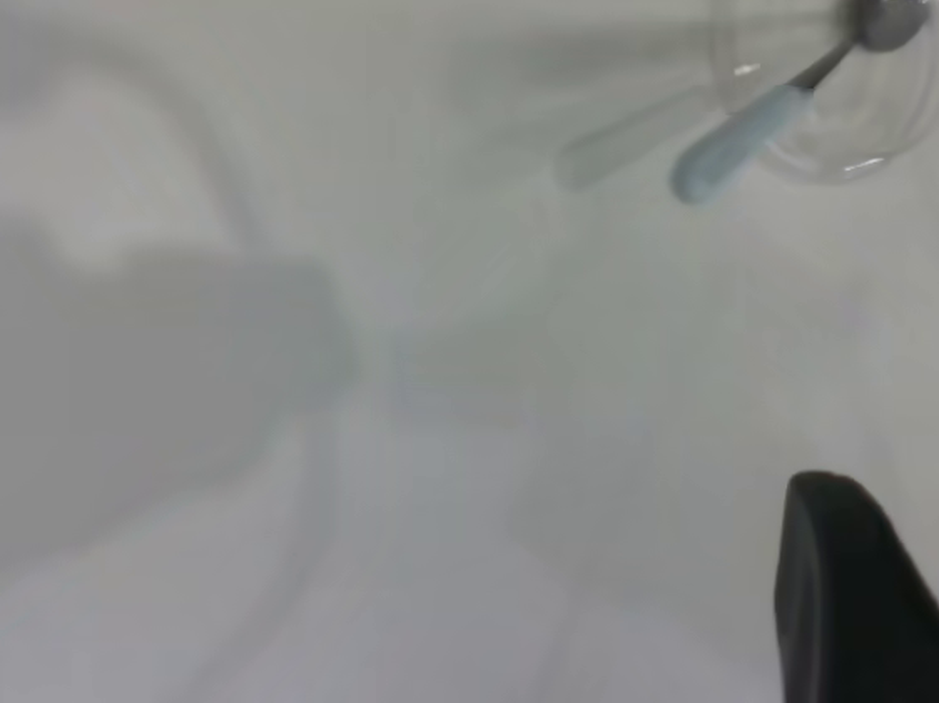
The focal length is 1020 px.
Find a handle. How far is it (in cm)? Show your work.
Pixel: (704, 169)
Endpoints: (725, 123), (755, 155)
Size in pixels = √((755 − 725)² + (155 − 123)²) = 44 px
Actual size ≈ 1.4 cm
Distance from the camera = focal length × actual size / size in pixels = 1020 × 1.4 / 44 = 32.5 cm
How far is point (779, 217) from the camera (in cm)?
33.0
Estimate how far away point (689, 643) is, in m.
0.338
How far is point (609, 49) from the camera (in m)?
0.292
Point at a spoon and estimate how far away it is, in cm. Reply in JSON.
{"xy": [889, 9], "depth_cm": 33.9}
